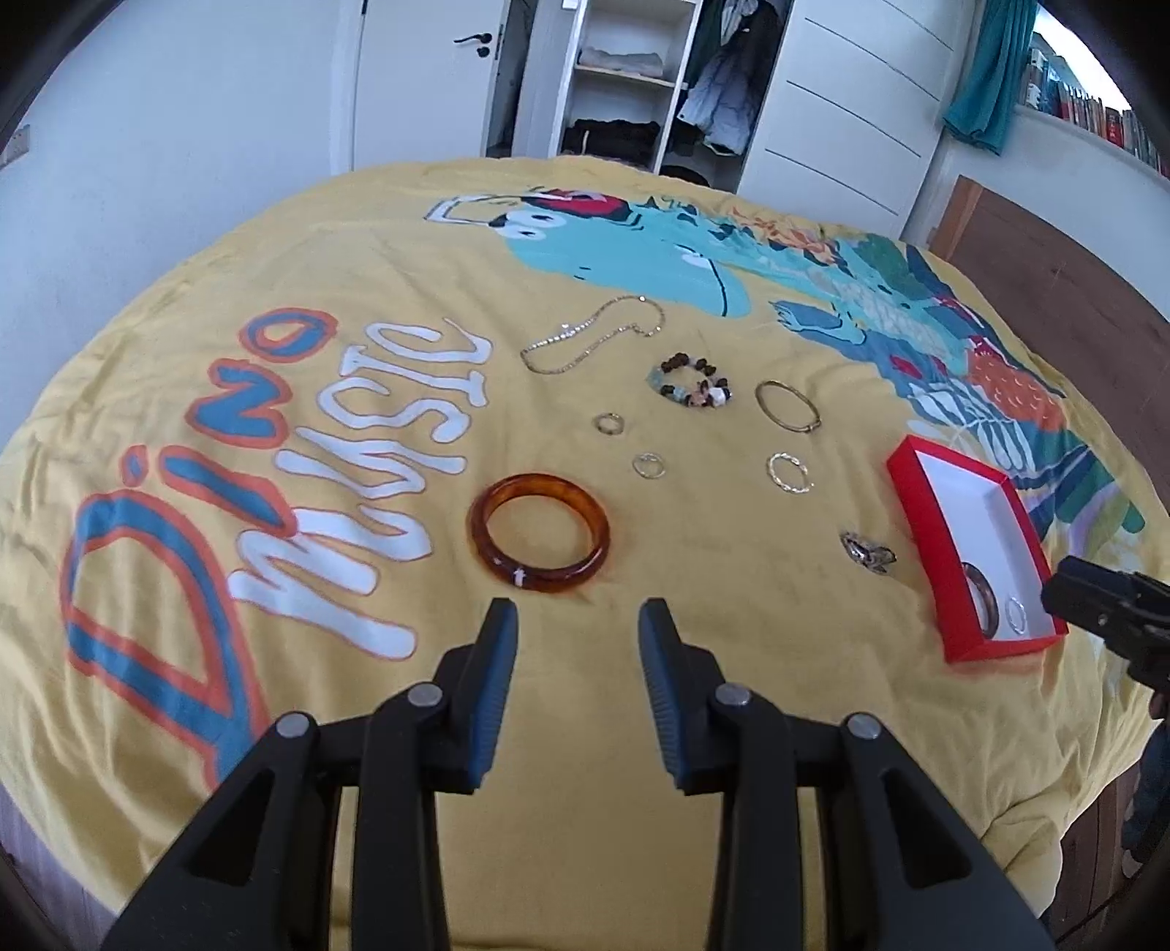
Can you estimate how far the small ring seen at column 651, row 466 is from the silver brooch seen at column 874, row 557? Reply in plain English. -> About 18.3 cm, straight-line.
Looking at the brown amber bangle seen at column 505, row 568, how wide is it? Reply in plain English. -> That'd be about 7.5 cm.
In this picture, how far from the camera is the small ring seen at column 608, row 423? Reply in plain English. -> 31.9 cm or so.
